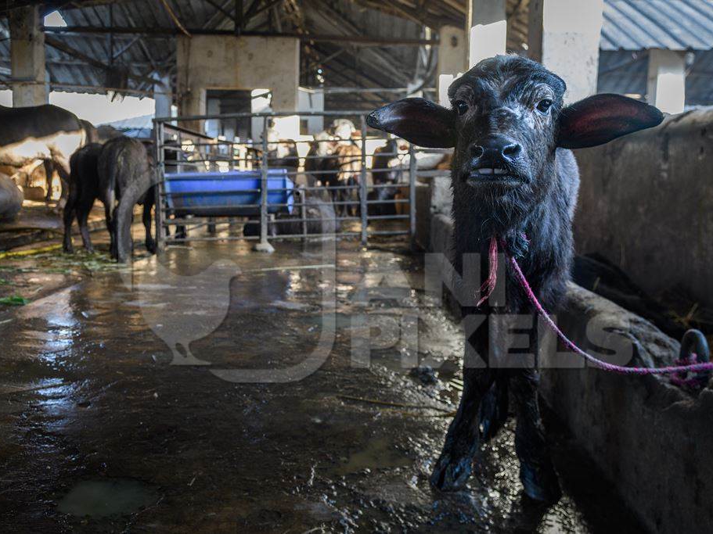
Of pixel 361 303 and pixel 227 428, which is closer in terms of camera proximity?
pixel 227 428

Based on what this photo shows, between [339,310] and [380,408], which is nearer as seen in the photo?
[380,408]

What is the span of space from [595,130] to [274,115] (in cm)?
699

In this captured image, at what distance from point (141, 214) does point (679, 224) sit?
43.2 feet

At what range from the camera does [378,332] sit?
492cm

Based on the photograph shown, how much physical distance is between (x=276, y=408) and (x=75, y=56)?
17.8 m

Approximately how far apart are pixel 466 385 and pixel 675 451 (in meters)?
0.87

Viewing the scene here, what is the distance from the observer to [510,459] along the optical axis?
2.88m

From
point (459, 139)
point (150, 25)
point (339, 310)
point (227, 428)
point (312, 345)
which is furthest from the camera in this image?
point (150, 25)

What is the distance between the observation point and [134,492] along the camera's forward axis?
250 centimetres

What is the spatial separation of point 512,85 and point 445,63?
40.7 ft

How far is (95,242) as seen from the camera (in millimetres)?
9984

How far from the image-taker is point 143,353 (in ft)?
14.0

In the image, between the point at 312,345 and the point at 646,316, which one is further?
the point at 312,345

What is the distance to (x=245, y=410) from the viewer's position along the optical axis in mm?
3353

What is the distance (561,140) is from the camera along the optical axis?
2.71 meters

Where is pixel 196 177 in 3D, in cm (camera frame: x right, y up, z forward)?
(-227, 127, 917)

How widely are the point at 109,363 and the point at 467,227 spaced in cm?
252

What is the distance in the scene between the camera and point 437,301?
6.07 m

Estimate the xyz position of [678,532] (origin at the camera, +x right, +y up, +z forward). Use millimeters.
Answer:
(1009, -830, 1995)

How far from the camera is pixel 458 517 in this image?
2.37 m

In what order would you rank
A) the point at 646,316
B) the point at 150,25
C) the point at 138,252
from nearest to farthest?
the point at 646,316 → the point at 138,252 → the point at 150,25

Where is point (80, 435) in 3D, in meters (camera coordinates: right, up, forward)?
(-1.27, -0.78, 2.98)
